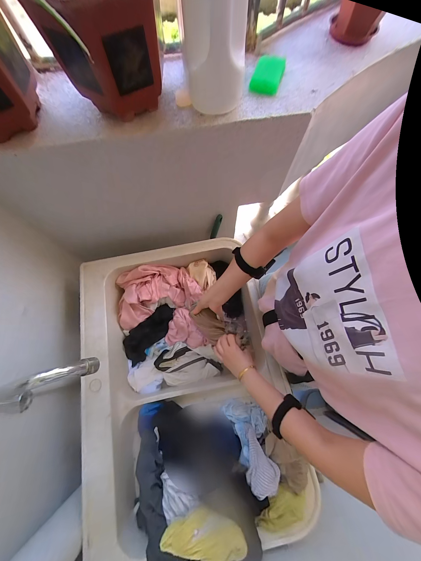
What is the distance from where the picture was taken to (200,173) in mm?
571

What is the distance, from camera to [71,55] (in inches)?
12.46

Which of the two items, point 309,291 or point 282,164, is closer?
point 309,291

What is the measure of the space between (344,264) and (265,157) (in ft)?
1.429

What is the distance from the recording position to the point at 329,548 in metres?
0.476

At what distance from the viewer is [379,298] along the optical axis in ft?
0.701

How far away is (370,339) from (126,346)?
2.276ft

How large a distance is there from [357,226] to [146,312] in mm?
682

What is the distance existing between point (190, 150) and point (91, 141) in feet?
0.700

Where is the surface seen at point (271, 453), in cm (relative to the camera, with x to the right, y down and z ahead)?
(15.4, 43.7, 51.7)

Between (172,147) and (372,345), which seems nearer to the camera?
(372,345)

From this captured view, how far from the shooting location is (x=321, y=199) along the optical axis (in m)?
0.295

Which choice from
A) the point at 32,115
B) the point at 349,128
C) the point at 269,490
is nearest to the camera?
the point at 32,115

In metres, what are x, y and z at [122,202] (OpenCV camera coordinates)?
(-0.273, -0.241, 0.632)

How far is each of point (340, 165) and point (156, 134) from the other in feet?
1.218

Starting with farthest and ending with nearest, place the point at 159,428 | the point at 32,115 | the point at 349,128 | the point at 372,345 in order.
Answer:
1. the point at 349,128
2. the point at 159,428
3. the point at 32,115
4. the point at 372,345

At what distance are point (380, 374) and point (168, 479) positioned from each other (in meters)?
0.572

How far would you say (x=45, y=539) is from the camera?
0.449 m

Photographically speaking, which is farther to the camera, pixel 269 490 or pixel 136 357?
pixel 136 357

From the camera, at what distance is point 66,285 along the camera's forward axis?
727mm

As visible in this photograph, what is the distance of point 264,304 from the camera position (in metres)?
0.516

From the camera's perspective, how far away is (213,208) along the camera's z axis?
0.707m

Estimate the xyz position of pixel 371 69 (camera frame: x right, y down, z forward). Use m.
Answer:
(0.387, -0.507, 0.492)
